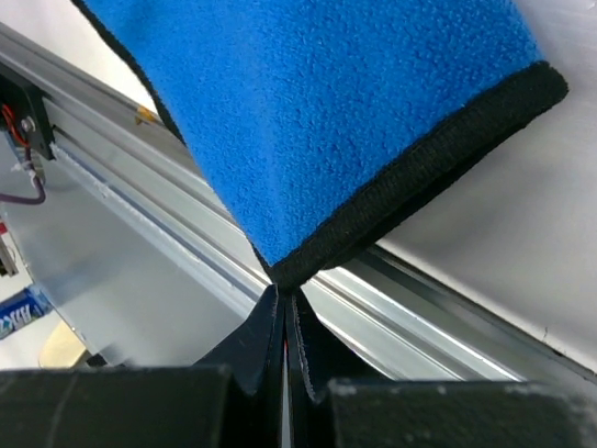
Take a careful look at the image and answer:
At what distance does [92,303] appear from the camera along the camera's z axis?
0.597m

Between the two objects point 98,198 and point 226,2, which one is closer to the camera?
point 226,2

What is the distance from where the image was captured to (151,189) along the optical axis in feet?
0.960

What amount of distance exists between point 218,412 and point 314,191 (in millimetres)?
93

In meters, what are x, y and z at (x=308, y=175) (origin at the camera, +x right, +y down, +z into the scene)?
(0.003, -0.014, 0.124)

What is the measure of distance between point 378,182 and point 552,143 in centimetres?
4.7

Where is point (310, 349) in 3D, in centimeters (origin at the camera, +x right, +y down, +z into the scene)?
(0.2, 2.5, 8.5)

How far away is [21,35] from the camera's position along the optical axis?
33.4cm

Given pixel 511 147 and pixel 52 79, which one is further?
pixel 52 79

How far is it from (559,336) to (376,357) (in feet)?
0.280

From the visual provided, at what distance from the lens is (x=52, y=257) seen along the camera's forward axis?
2.103 ft

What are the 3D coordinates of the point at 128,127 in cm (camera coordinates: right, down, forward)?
(-10.9, -6.2, 27.7)

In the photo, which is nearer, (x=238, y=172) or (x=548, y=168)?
(x=548, y=168)

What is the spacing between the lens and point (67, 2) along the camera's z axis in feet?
0.843

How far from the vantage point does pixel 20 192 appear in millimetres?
576

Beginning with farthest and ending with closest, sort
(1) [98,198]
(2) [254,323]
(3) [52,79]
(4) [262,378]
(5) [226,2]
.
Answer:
(1) [98,198]
(3) [52,79]
(5) [226,2]
(2) [254,323]
(4) [262,378]

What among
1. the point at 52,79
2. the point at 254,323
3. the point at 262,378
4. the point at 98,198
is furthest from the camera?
the point at 98,198

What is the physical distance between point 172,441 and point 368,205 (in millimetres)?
92

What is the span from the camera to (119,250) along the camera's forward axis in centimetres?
40.1

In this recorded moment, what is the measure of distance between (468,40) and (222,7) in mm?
82

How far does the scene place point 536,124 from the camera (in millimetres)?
114

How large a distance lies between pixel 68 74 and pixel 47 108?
2.91 inches

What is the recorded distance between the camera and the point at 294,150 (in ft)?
0.414
